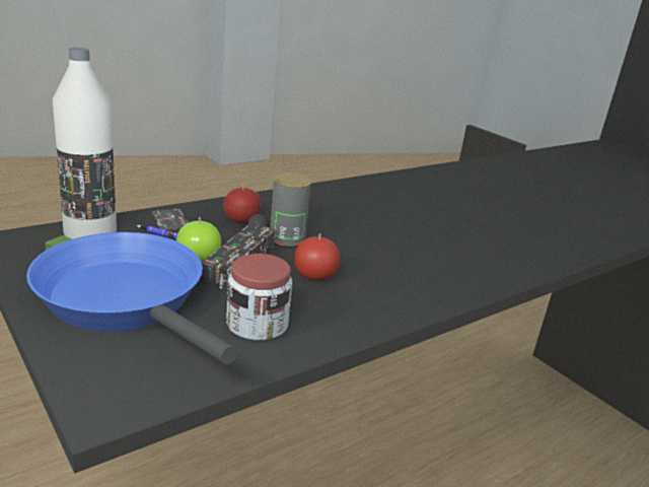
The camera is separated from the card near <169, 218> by 117 centimeters.
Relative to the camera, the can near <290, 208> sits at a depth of 108 centimeters.
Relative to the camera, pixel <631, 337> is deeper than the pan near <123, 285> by 125 centimeters.
